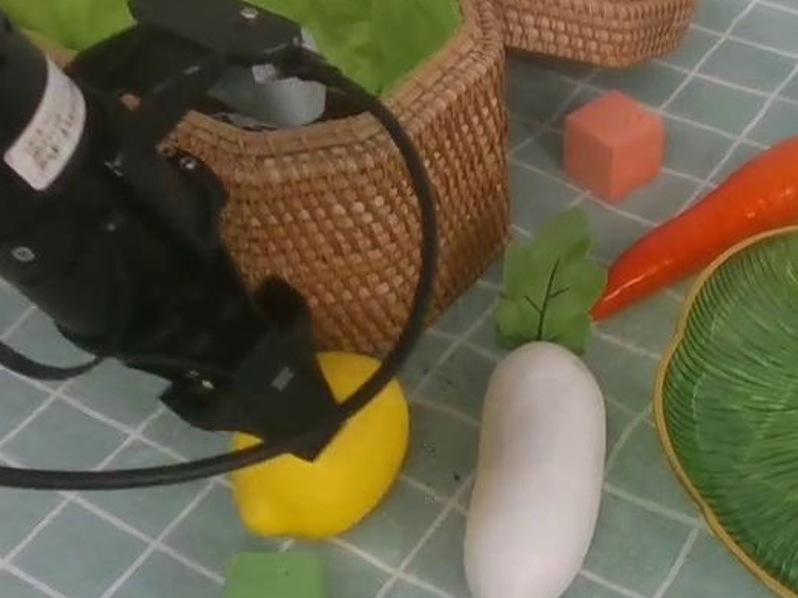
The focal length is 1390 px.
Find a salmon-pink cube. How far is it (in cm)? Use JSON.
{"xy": [610, 126], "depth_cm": 69.6}
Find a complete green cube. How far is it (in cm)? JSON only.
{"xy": [275, 583], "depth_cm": 52.4}
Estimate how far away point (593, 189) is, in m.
0.717
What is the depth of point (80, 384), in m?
0.643
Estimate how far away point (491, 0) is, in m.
0.671
